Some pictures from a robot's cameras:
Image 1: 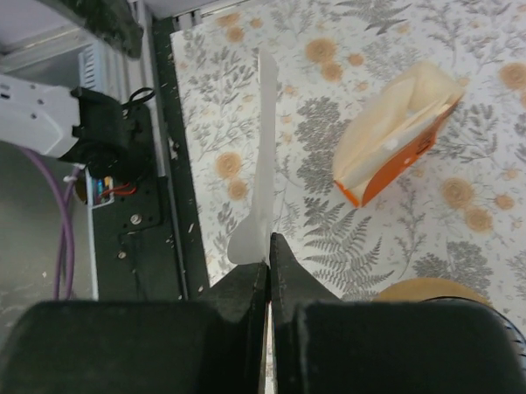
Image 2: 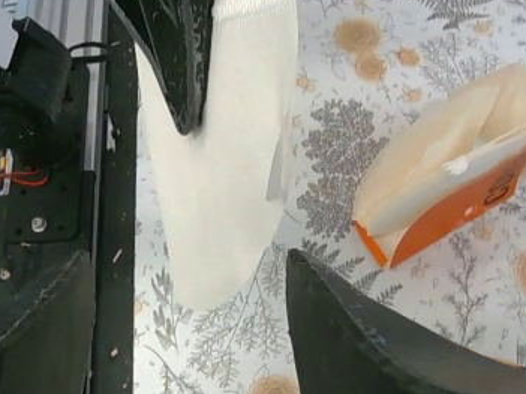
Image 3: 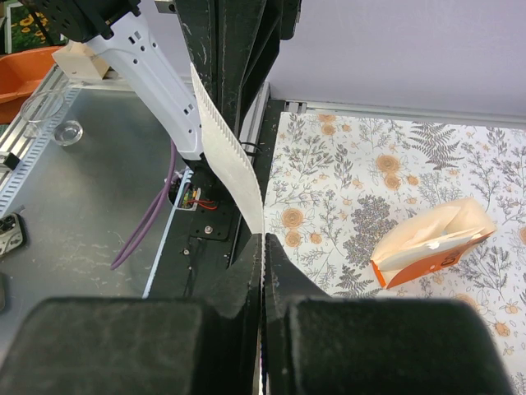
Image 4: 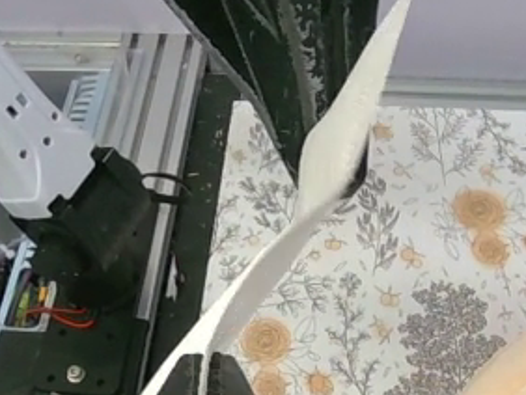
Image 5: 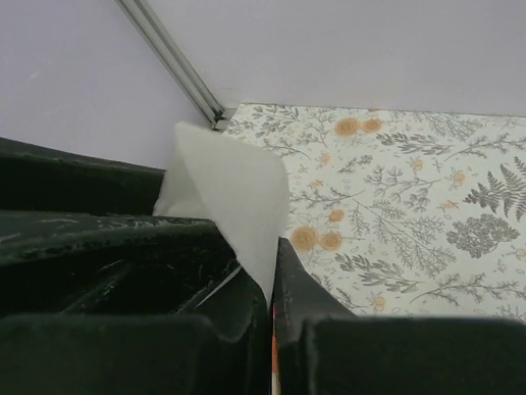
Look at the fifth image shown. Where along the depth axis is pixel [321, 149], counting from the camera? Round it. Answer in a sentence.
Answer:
From the look of it, pixel [321, 149] is 0.63 m from the camera.
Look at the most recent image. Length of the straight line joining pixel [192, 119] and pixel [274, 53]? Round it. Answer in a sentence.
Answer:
Pixel [274, 53] lies at a distance from pixel [192, 119] of about 0.24 m.
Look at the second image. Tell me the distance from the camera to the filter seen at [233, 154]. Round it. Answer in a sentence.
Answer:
The estimated depth of the filter seen at [233, 154] from the camera is 0.18 m.
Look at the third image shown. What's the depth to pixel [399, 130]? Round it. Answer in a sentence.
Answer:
The distance from the camera to pixel [399, 130] is 0.67 m.
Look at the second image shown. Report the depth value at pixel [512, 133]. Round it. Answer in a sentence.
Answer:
The distance from the camera to pixel [512, 133] is 0.43 m.
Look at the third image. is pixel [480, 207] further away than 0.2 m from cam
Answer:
yes
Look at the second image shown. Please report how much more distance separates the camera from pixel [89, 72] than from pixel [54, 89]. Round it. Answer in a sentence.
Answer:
Compared with pixel [54, 89], pixel [89, 72] is farther from the lens by 0.14 m.
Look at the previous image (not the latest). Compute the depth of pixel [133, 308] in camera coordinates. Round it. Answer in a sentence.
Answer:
From the look of it, pixel [133, 308] is 0.59 m from the camera.
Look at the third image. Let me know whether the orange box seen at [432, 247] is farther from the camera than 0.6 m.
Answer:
no
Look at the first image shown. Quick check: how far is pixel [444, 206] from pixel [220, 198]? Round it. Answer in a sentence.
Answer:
Taking depth into account, pixel [444, 206] and pixel [220, 198] are 0.29 m apart.
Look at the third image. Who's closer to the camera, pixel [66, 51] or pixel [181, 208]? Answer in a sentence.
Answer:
Comparing how far pixel [66, 51] and pixel [181, 208] are from the camera, the nearer is pixel [181, 208].
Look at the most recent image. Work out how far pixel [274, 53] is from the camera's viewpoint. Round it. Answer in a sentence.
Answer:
Pixel [274, 53] sits 0.62 m from the camera.
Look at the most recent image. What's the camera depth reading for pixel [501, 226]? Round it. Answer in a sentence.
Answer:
Relative to the camera, pixel [501, 226] sits at a depth of 0.45 m.
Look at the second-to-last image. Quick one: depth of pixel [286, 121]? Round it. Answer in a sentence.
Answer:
Relative to the camera, pixel [286, 121] sits at a depth of 0.17 m.
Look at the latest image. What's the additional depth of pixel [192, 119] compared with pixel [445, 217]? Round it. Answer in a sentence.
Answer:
Relative to the camera, pixel [192, 119] is deeper than pixel [445, 217] by 0.30 m.
